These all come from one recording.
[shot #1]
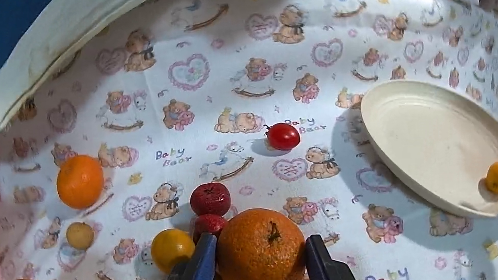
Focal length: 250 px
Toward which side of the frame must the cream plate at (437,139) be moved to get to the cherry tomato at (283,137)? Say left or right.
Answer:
Left
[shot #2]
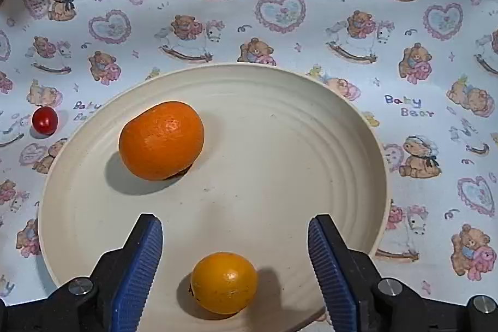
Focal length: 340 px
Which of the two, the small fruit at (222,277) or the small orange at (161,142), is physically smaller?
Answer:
The small fruit
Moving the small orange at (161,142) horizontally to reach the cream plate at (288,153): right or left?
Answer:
Right
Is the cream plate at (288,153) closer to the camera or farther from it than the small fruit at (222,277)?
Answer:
Farther
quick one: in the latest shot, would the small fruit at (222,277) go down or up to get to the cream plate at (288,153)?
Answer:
Up
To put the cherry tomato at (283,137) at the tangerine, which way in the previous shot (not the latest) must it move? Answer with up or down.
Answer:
Down
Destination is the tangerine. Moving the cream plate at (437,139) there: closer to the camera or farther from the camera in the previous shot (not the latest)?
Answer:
Closer
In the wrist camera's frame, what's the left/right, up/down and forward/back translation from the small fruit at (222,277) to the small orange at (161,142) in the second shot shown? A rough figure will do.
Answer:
Left by 3 cm, up by 5 cm, forward by 4 cm
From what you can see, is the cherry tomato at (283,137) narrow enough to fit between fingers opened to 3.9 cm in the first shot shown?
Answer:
Yes
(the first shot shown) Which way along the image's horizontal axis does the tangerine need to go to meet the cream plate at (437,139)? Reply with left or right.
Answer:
Right
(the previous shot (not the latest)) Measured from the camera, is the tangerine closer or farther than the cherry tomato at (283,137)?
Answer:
Closer
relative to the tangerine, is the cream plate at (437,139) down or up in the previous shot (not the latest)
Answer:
Up
